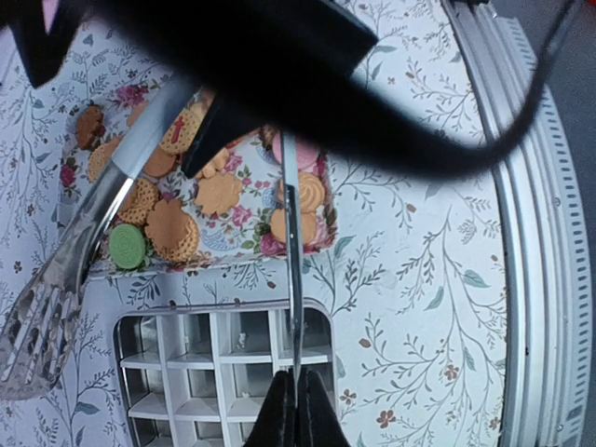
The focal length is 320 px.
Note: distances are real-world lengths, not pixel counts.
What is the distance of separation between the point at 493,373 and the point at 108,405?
0.405 m

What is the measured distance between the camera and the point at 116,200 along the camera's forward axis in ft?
0.378

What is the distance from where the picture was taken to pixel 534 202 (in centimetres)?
28.5

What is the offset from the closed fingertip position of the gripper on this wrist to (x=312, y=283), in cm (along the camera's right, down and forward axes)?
(1.5, 0.6, 18.5)

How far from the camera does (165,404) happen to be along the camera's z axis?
23.7 centimetres

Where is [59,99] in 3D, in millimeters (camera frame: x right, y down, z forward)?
(-321, -163, 328)

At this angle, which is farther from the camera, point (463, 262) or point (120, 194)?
point (463, 262)

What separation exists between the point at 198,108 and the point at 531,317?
1.353 feet

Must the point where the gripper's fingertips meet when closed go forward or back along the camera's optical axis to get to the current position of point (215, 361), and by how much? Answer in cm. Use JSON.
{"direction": "forward", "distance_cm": 12.6}

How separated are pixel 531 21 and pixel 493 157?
286mm

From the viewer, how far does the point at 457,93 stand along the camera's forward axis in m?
0.310

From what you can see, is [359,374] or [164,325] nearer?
[164,325]

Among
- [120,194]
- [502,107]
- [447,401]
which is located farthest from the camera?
[502,107]

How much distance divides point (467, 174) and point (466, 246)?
0.074 metres

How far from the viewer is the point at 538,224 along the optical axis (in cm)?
28.0

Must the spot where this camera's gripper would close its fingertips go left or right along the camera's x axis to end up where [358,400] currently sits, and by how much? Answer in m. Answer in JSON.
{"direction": "right", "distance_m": 0.058}

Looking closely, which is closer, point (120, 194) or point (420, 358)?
point (120, 194)

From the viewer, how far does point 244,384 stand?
10.32 inches

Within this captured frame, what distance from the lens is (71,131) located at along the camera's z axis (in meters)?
0.302

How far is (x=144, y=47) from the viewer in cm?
33.4

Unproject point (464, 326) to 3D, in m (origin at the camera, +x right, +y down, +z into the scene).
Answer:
(0.163, 0.104, 0.266)

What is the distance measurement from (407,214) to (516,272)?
13.8 centimetres

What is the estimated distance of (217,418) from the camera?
213mm

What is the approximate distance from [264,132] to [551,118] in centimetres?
36.1

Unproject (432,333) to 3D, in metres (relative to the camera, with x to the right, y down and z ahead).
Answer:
(0.129, 0.108, 0.266)

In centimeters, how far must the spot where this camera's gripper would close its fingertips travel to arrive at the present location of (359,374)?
20.0

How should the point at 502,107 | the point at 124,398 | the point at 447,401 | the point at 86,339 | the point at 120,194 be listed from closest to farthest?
the point at 120,194
the point at 124,398
the point at 447,401
the point at 86,339
the point at 502,107
